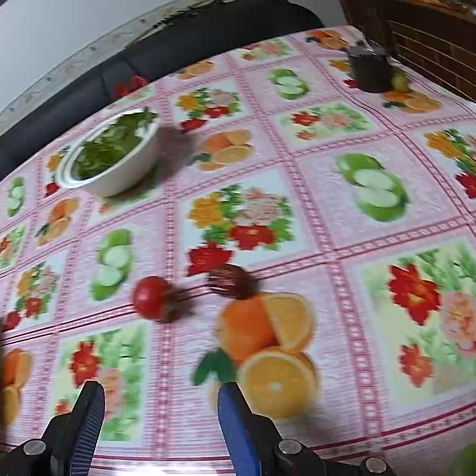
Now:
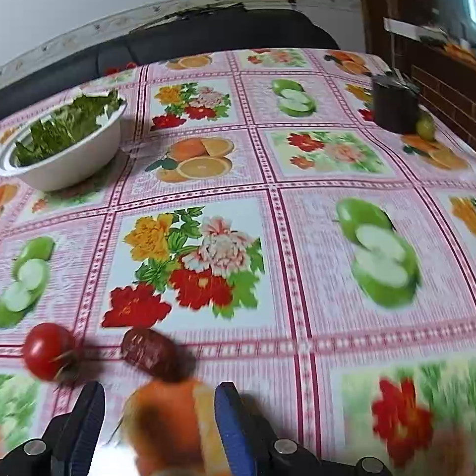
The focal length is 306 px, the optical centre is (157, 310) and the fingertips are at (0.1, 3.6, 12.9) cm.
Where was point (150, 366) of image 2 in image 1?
[230, 286]
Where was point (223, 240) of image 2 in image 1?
[260, 202]
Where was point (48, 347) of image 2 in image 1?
[154, 292]
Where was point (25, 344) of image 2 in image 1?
[129, 300]
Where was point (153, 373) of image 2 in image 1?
[233, 293]
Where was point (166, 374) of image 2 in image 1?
[242, 292]
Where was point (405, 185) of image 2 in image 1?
[387, 134]
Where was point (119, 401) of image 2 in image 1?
[212, 320]
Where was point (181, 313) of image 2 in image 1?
[242, 254]
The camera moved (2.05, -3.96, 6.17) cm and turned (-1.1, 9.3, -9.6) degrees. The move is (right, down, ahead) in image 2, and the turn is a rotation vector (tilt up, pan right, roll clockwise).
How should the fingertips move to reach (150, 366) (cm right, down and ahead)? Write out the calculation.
Match in image 1: (230, 286)
Lens distortion: small
With the camera's turn undone = (230, 286) rotated by (1.1, -9.3, 9.6) degrees = (183, 289)
Parallax in y = 289 − 366 = -77 px
Pixels from centre = 289 − 310 = -21 px
Depth = (focal length × move down − pixels from centre × move ahead) ÷ parallax = (306 × (-3.96) − (-21) × 6.17) ÷ (-77) = (-1211.76 − (-129.57)) ÷ (-77) = -1082.19 ÷ (-77) = 14.1 cm
Right of the camera = (x − centre x) × depth ÷ focal length = (150 − 157) × 14.1 ÷ 306 = -0.3 cm
Down from the camera = (y − centre y) × depth ÷ focal length = (366 − 310) × 14.1 ÷ 306 = 2.6 cm
Offset = (right, down, depth) − fingertips = (-0.3, 2.6, 14.1) − (0.1, 3.6, 12.9) = (-0.4, -1.0, 1.2) cm
Between the fingers? maybe
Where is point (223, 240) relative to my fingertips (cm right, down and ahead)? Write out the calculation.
Match in image 1: (260, 202)
Lens distortion: too large to triangulate
Depth ≈ 18.4 cm
Right of the camera ≈ 4.1 cm
Down from the camera ≈ -4.4 cm
Offset = (right, down, depth) − fingertips = (4.1, -4.4, 18.4) − (0.1, 3.6, 12.9) = (4.0, -8.0, 5.5) cm
Between the fingers? no
